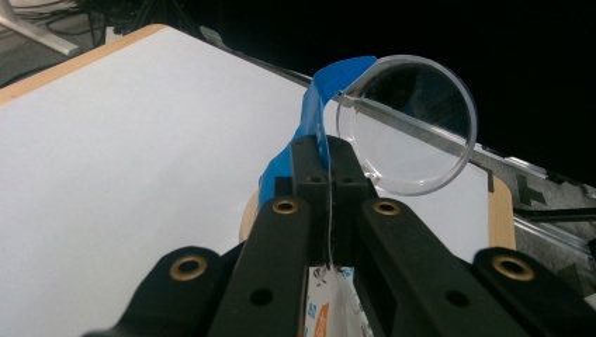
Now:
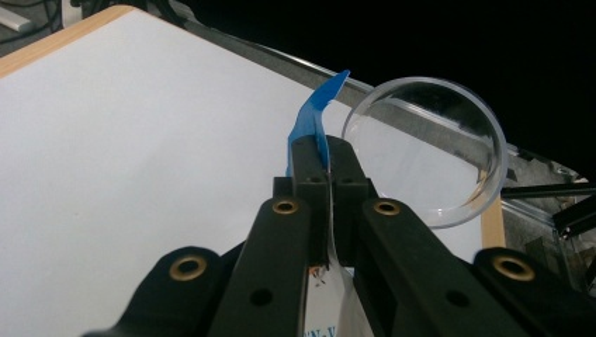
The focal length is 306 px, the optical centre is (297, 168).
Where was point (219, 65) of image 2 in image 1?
[239, 73]
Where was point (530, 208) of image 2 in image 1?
[562, 233]
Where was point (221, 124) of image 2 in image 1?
[237, 123]
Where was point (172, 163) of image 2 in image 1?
[191, 154]
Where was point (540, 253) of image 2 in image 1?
[573, 281]
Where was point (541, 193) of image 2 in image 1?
[573, 216]
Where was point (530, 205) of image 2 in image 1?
[562, 230]
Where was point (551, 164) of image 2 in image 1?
[584, 188]
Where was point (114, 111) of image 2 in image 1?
[143, 109]
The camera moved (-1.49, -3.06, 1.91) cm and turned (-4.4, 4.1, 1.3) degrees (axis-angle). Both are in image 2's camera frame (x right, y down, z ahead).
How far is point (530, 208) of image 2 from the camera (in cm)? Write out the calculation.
In image 1: (562, 233)
Lens distortion: small
Corrected for the turn = (562, 233) rotated by (4.4, -4.1, -1.3) degrees = (524, 201)
Parallax in y = 201 - 208 = -7 px, too small to triangulate
Depth by eye ≈ 139.9 cm
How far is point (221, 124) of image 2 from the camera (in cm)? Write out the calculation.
In image 1: (237, 123)
Lens distortion: small
Corrected for the turn = (237, 123) rotated by (4.4, -4.1, -1.3) degrees = (212, 99)
Parallax in y = 99 - 124 = -25 px
Pixels from centre = 99 - 168 = -69 px
Depth = (focal length · move down - pixels from centre · move ahead) / parallax = (306 · (-3.06) - (-69) · 1.91) / (-25) = (-936.36 - (-131.79)) / (-25) = -804.57 / (-25) = 32.2 cm
